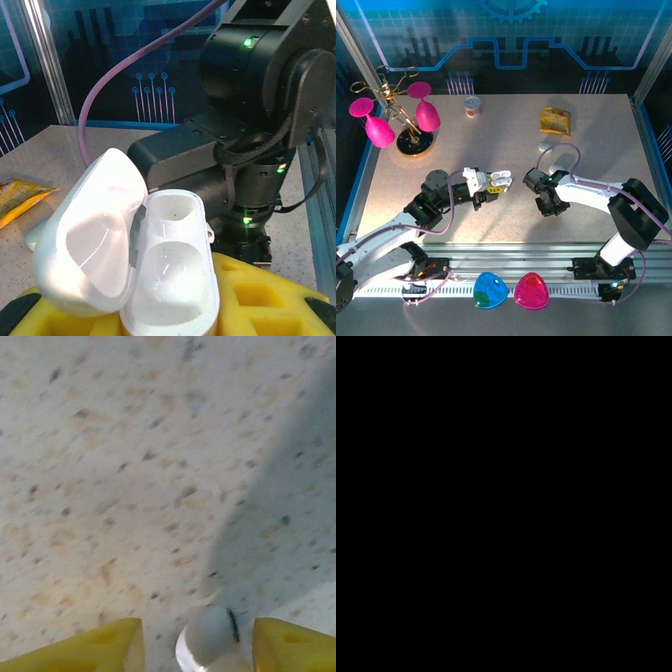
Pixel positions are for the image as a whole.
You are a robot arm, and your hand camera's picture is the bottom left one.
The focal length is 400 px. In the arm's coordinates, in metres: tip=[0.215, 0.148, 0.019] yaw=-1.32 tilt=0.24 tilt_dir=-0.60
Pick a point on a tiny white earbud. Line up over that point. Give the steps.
Tiny white earbud: pixel (213, 659)
Spot straight below the gripper: (196, 631)
Offset right in the image ≈ 0.003 m
Offset up in the image ≈ -0.005 m
Image right, in the arm's axes = (cos(yaw), sin(yaw)) = (cos(-1.32), sin(-1.32)) = (0.248, -0.969)
Image up, in the arm's axes = (-sin(yaw), cos(yaw)) = (0.969, 0.248)
Move = offset right * image right + offset up * image up = 0.003 * (0.248, -0.969) + (-0.005) * (0.969, 0.248) = (-0.004, -0.004) m
Goal = tip + move = (0.215, 0.148) + (-0.004, -0.004) = (0.211, 0.144) m
Length of the move = sqrt((-0.004)^2 + (-0.004)^2) = 0.006 m
Lined up already (within 0.02 m)? 0.006 < 0.02, so yes
